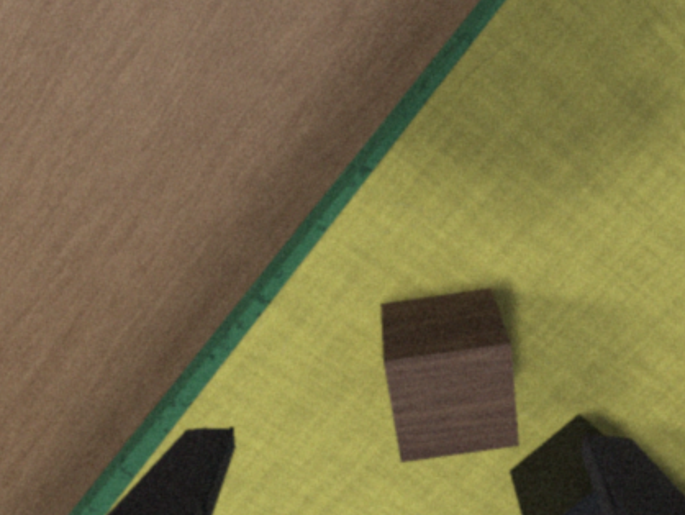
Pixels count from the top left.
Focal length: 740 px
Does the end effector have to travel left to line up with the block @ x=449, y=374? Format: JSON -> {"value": false}
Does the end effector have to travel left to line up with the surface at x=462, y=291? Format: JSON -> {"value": false}
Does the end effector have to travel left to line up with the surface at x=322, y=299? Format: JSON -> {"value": true}
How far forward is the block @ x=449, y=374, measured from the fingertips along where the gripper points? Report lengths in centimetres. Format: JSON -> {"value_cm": 9.5}
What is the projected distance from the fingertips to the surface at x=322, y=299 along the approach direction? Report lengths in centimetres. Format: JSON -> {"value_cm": 13.3}
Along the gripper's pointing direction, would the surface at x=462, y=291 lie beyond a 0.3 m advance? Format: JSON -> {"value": false}
